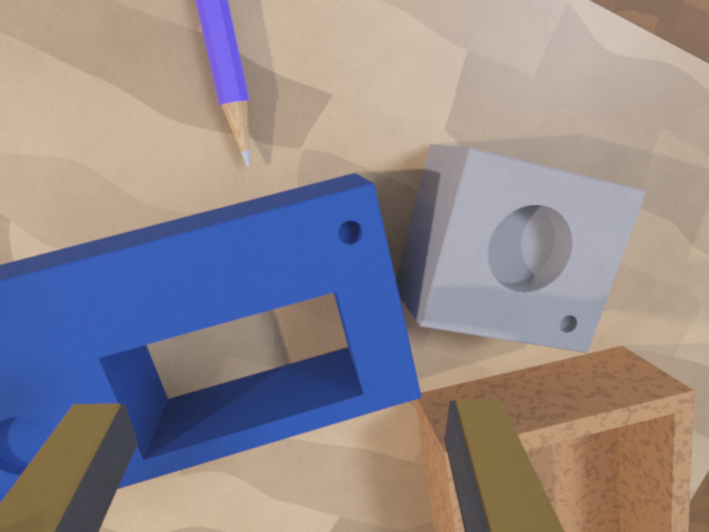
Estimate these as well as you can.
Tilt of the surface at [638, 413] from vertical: 90 deg
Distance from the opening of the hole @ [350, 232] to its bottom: 6 mm
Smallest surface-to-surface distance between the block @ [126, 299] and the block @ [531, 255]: 4 mm
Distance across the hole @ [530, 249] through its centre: 28 mm
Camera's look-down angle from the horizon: 72 deg
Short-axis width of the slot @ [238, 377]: 36 mm
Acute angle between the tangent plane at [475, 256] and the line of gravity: 90 deg
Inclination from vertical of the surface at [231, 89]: 90 deg
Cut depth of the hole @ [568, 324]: 3 mm
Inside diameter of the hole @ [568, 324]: 6 mm
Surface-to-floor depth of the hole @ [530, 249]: 10 mm
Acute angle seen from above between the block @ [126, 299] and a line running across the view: 13 deg
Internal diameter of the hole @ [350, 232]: 7 mm
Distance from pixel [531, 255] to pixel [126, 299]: 127 mm
